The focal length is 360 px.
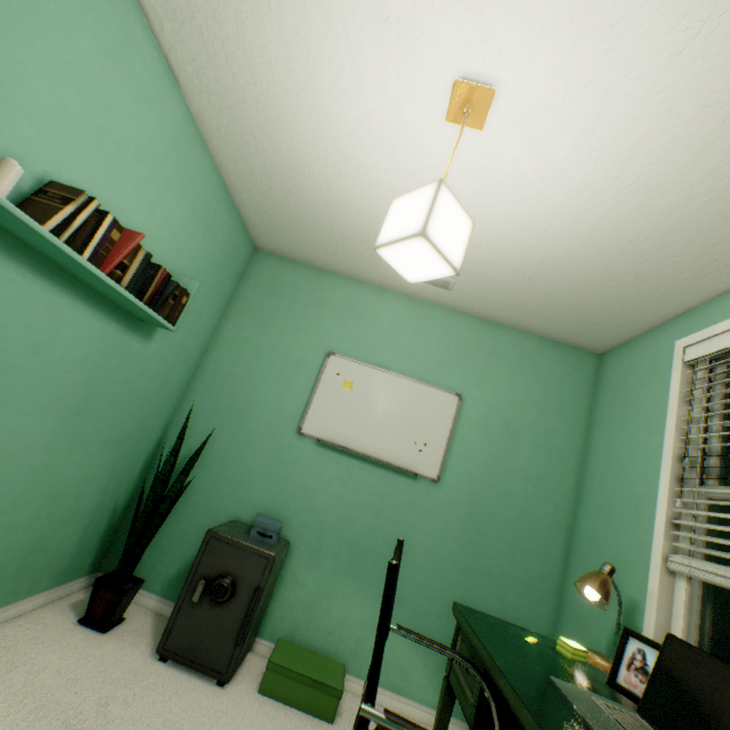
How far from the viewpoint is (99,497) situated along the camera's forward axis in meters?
2.05

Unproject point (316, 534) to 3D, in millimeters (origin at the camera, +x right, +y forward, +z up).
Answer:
(-308, 2322, -1078)

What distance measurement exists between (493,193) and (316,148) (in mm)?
861

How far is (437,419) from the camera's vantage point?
2512 millimetres

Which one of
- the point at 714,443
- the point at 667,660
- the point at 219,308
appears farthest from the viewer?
the point at 219,308

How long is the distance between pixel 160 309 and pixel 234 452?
3.57 feet

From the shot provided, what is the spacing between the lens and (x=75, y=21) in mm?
1202

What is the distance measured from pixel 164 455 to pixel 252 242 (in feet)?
5.46

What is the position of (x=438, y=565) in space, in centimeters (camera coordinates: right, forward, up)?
(46, 227, -125)

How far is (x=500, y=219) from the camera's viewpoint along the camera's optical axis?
1.78 m

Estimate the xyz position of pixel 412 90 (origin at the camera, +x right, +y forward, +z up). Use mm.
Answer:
(175, 1347, 1012)

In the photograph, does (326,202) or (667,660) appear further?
(326,202)

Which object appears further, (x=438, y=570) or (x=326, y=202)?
(x=438, y=570)

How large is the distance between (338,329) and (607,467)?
1.94 meters

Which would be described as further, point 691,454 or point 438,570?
point 438,570

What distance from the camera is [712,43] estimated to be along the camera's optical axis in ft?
3.18

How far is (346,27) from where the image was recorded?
1226mm

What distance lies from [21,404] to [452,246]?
5.68ft

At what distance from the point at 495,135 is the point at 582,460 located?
82.0 inches

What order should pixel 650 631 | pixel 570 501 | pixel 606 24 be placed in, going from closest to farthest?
pixel 606 24 → pixel 650 631 → pixel 570 501

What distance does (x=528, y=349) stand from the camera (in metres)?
2.67

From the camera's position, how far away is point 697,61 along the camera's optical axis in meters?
1.01

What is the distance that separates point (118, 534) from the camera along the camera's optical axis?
2.32 m
